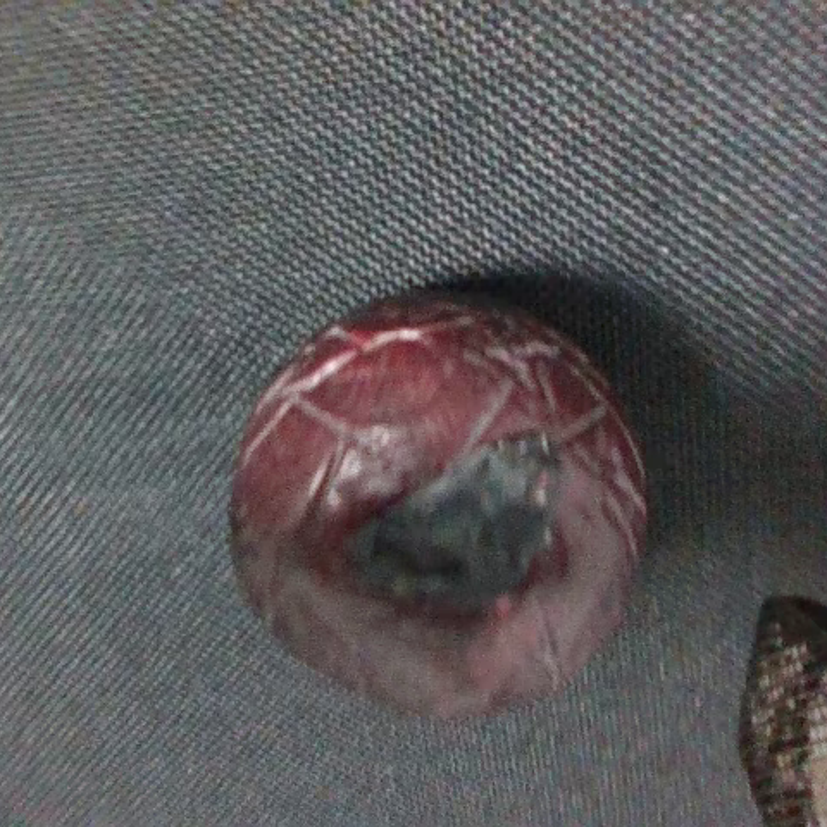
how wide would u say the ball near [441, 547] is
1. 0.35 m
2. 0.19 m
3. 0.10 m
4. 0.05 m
4. 0.05 m
